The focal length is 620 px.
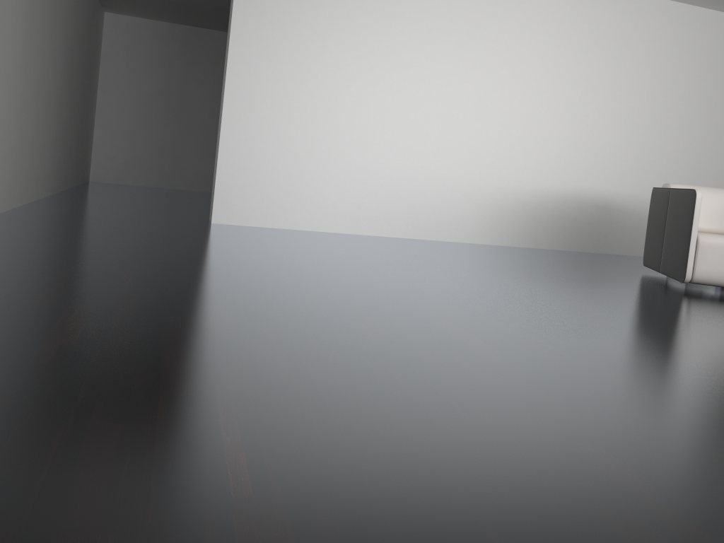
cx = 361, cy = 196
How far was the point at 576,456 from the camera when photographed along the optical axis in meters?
1.31

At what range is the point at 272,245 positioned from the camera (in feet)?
13.2

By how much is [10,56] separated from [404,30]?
2965 millimetres

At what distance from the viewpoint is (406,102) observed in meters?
5.33

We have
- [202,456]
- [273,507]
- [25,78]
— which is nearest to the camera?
[273,507]

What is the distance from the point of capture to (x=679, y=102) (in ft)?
20.1

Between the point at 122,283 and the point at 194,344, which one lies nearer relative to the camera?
the point at 194,344

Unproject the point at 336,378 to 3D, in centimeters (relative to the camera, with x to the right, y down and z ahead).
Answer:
(-7, 48, 163)

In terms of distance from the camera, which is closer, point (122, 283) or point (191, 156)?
point (122, 283)

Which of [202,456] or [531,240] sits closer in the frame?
[202,456]

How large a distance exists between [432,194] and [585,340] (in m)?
3.16

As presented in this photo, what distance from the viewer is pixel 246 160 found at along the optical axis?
4985 millimetres

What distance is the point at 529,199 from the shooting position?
18.8 ft

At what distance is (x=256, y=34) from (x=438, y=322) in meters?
3.29

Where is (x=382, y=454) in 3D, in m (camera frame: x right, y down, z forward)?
(0.04, 0.51, 1.22)

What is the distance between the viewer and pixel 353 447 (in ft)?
4.06

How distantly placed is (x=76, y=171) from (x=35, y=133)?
2295 mm

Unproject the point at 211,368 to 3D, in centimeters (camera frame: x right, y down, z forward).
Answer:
(-39, 44, 161)

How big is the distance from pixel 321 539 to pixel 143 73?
27.4 ft

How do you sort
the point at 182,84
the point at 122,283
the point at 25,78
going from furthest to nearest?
the point at 182,84 → the point at 25,78 → the point at 122,283

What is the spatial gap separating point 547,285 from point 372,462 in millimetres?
2635

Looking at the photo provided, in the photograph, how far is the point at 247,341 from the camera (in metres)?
1.87

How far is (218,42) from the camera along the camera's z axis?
8703 millimetres
